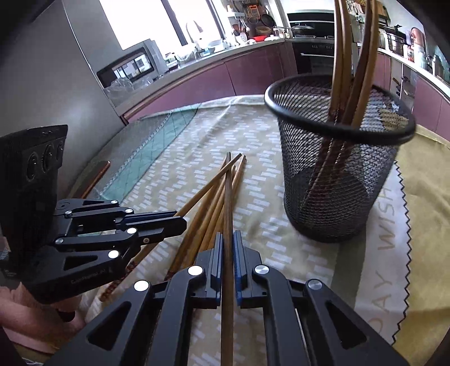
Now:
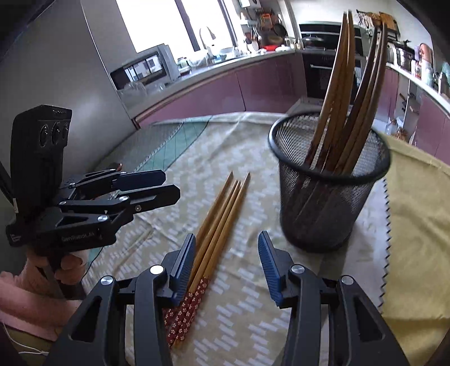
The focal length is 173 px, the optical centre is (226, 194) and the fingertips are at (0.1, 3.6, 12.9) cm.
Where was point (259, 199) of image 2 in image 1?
[258, 183]
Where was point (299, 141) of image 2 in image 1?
[301, 104]
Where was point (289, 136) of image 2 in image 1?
[289, 99]
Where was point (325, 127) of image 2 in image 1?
[331, 86]
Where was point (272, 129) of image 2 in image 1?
[268, 91]
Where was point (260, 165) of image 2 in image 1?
[256, 146]
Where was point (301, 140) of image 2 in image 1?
[303, 103]
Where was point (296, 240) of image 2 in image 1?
[305, 229]
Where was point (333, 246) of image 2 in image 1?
[348, 234]
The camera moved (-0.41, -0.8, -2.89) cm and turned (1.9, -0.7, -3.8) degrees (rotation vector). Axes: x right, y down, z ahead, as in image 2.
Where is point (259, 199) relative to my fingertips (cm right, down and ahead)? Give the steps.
Match in image 1: (258, 183)
Lens distortion: small
With the camera's turn undone = (258, 183) rotated by (-1.9, 0.7, 3.8) degrees = (261, 191)
Parallax in y = 191 - 199 = -8 px, too small to triangulate
Depth by eye ~ 20.0 cm
Right of the camera = (x - centre x) * depth / focal length = (259 - 226) * 20.0 / 173 = 3.8 cm
Down from the camera = (y - centre y) * depth / focal length = (199 - 194) * 20.0 / 173 = 0.6 cm
Offset = (right, down, depth) - fingertips = (3.8, 0.6, 20.0) - (0.1, 3.6, 12.9) = (3.7, -3.0, 7.1) cm
Between the fingers? no
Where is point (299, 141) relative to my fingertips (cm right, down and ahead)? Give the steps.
Match in image 1: (301, 104)
Lens distortion: too large to triangulate
Depth by eye ~ 12.9 cm
Right of the camera ~ 6.0 cm
Down from the camera ~ -4.4 cm
Offset = (right, down, depth) - fingertips = (6.0, -4.4, 12.9) - (0.1, 3.6, 12.9) = (5.9, -8.0, 0.0) cm
Between the fingers? no
